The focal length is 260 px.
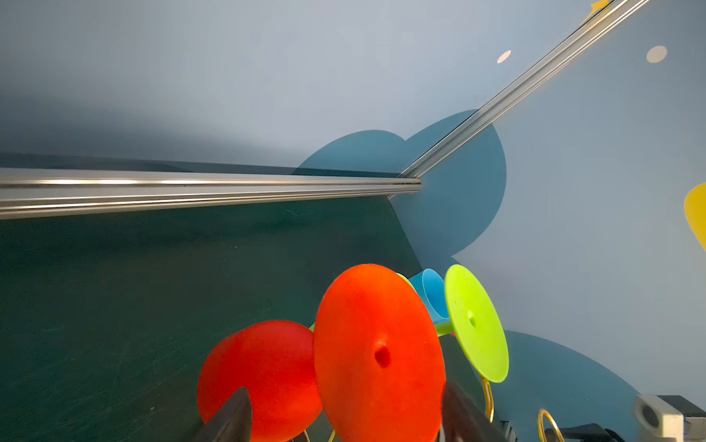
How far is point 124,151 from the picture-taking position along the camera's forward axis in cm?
29.1

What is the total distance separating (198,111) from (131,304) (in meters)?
0.21

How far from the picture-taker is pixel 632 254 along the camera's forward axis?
0.56 metres

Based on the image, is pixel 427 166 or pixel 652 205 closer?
pixel 652 205

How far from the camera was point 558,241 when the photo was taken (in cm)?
63.3

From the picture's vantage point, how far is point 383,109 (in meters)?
0.47

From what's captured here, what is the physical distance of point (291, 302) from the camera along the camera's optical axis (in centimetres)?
43.8

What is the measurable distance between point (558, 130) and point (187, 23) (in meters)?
0.70

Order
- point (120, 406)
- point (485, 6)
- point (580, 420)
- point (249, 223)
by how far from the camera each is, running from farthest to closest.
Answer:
1. point (580, 420)
2. point (249, 223)
3. point (485, 6)
4. point (120, 406)

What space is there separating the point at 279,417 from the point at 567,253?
0.72 m

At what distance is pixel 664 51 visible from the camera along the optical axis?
0.52 m

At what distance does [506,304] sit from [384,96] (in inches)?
23.57

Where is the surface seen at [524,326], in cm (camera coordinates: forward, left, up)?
(68.9, -44.7, -25.8)

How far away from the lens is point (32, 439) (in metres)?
0.20

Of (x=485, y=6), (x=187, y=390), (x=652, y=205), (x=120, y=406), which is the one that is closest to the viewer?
(x=120, y=406)

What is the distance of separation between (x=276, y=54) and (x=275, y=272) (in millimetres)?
293

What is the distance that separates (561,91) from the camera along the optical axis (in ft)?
2.00

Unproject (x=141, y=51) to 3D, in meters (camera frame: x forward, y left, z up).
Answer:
(0.220, 0.170, 0.126)

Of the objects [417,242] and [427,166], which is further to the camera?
[417,242]

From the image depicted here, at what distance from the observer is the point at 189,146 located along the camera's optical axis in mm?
331

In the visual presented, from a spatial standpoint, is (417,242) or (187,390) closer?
(187,390)

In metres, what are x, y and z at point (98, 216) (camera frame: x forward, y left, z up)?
(0.307, 0.301, 0.005)

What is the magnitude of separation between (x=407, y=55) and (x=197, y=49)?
26.0 cm
